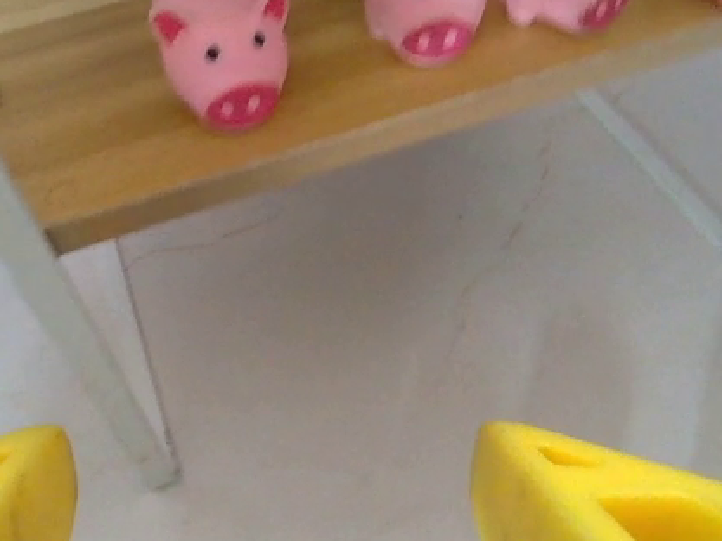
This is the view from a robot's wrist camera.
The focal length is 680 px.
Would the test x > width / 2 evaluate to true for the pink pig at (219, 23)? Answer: no
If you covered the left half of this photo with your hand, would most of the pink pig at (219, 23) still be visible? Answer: no
